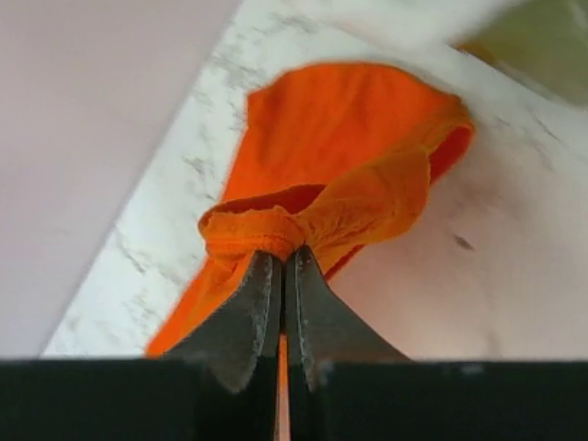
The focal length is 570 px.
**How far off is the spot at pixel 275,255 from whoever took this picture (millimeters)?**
The spot at pixel 275,255 is at a depth of 135 mm.

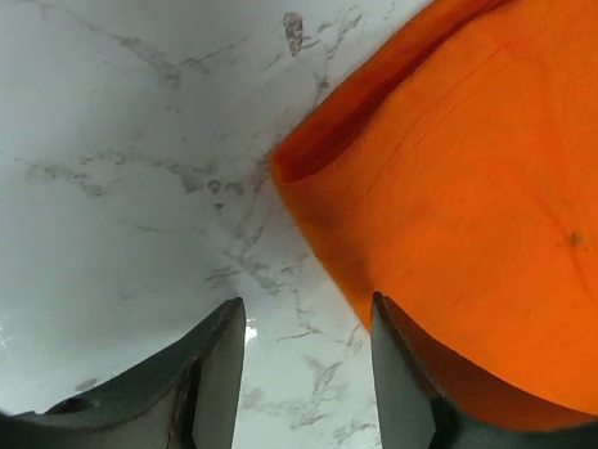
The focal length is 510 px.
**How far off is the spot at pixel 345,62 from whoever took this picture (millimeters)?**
The spot at pixel 345,62 is at a depth of 143 mm.

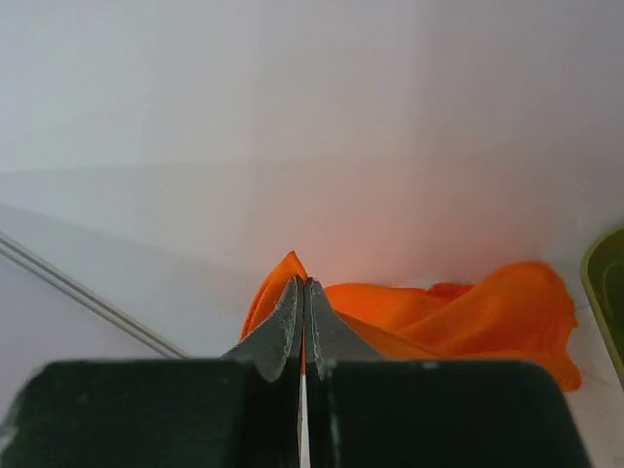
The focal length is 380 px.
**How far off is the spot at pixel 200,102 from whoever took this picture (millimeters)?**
The spot at pixel 200,102 is at a depth of 499 mm.

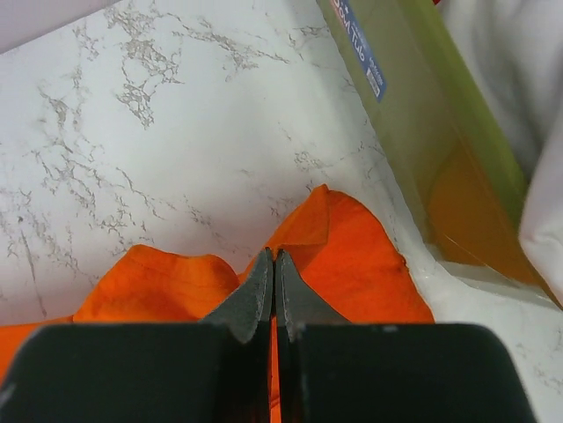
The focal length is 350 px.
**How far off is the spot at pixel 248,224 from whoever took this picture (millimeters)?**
The spot at pixel 248,224 is at a depth of 301 mm.

